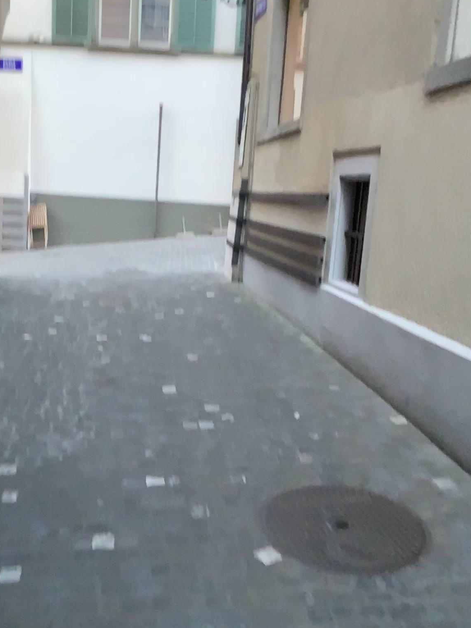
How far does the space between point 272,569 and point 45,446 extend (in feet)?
5.34

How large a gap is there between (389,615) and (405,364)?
82.7 inches

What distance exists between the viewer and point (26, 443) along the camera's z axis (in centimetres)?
362

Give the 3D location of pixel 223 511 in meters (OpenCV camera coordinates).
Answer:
(-0.05, 0.89, 2.95)

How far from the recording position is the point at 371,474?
133 inches

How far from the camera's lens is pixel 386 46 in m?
4.44

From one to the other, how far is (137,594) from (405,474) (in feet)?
5.37

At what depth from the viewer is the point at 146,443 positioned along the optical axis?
369 centimetres

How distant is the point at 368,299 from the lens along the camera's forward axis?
484 centimetres

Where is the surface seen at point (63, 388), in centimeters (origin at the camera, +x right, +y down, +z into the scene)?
(-121, 52, 456)

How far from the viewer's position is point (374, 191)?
15.6 ft

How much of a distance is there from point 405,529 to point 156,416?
1809 millimetres

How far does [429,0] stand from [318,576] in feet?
10.9

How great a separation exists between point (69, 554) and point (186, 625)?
633 mm

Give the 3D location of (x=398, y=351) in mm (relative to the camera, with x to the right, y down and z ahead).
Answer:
(1054, 243, 4257)

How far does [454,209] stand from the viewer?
144 inches

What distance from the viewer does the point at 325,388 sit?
15.7 feet

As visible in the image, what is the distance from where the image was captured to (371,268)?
15.7ft
